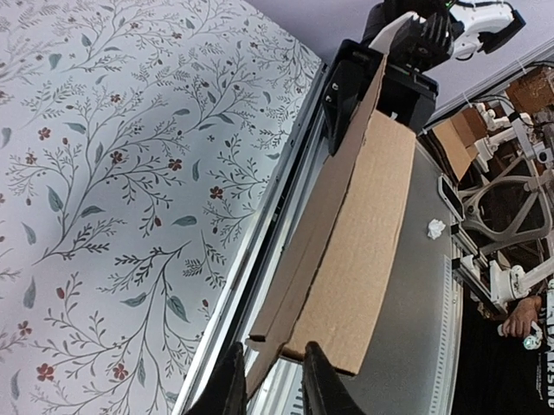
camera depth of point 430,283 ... 0.573 meters.
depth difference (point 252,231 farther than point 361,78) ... 0.155 meters.
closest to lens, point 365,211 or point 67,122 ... Point 365,211.
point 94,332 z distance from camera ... 0.232 meters.
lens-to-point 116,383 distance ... 0.223 meters.
